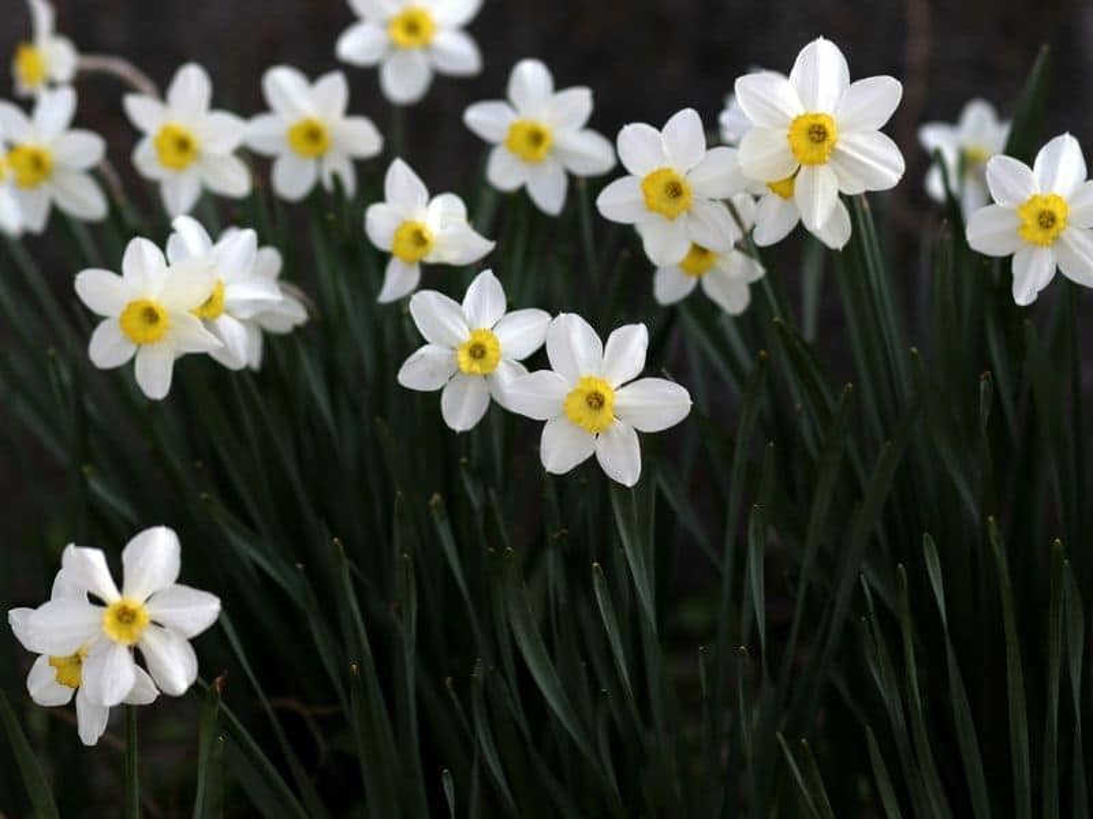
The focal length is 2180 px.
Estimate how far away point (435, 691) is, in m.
0.895
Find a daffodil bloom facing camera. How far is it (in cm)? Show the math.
Pixel: (819, 134)
Opposite edges: (797, 58), (849, 235)
Size in pixels = √((849 − 797)² + (235 − 58)²) = 184 px
Actual size ≈ 6.7 cm
Depth = focal length × actual size / size in pixels = 2180 × 6.7 / 184 = 79.4 cm
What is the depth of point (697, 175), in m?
0.823
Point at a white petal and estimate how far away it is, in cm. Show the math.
Pixel: (652, 404)
Opposite edges: (615, 404), (690, 403)
Size in pixels = √((690 − 615)² + (404 − 403)²) = 75 px
Actual size ≈ 2.7 cm
Depth = focal length × actual size / size in pixels = 2180 × 2.7 / 75 = 78.5 cm
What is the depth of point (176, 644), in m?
0.739
